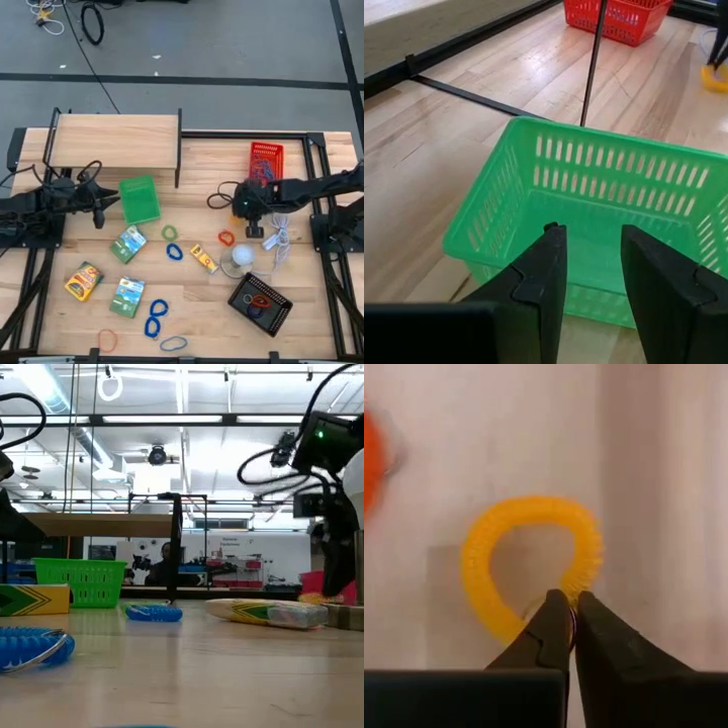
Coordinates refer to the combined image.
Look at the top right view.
The camera is separated from the green basket at pixel [614, 211] by 24.8 cm.
Lining my fingers up with the green basket at pixel [614, 211] takes a sideways move of 2.6 cm right.
